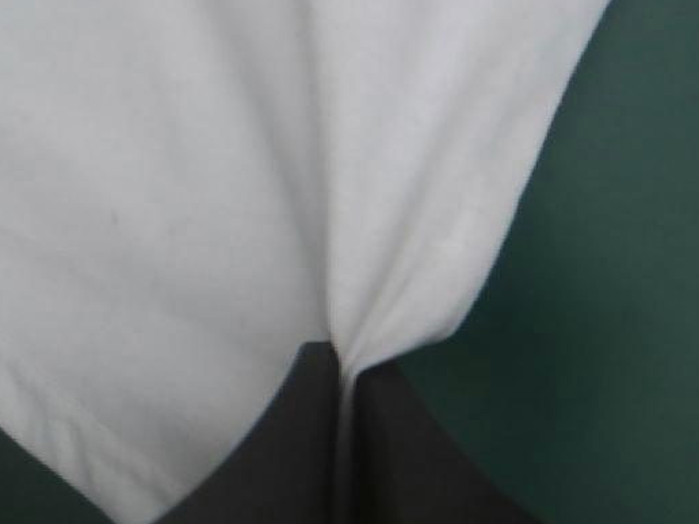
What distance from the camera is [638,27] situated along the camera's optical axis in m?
0.219

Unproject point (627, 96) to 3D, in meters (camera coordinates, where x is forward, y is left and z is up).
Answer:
(0.221, -0.092, 0.055)

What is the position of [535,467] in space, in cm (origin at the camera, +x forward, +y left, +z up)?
(23.1, -6.2, -6.8)

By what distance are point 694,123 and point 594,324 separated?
2.84 inches

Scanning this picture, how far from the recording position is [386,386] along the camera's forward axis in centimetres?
10.2

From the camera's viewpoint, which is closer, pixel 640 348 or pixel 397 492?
pixel 397 492

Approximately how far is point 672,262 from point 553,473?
0.261ft

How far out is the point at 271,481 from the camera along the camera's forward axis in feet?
0.254

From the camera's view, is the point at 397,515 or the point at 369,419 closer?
the point at 397,515

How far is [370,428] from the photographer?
9.2cm

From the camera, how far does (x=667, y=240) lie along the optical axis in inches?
8.64

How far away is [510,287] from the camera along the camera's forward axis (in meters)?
0.230

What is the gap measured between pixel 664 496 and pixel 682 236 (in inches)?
3.27

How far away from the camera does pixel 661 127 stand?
219mm

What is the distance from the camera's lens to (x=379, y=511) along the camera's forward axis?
0.077 m

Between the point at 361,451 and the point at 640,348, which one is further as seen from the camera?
the point at 640,348

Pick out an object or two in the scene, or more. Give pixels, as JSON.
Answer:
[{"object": "T-shirt", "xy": [245, 125]}]

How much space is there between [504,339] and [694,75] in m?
0.105
